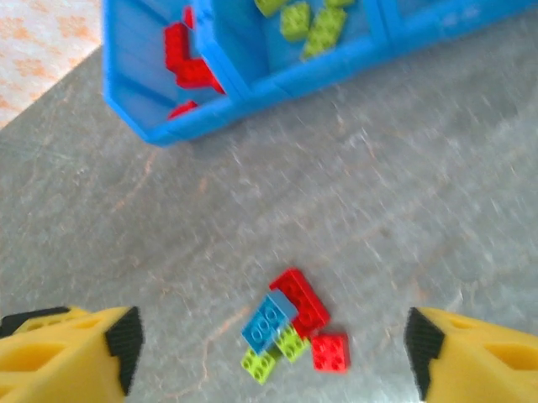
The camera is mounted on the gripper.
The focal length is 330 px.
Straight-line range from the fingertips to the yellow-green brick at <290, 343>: 27 cm.
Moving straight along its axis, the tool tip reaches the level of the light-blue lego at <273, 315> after 17 cm.
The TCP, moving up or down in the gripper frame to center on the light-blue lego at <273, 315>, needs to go 17 cm down.
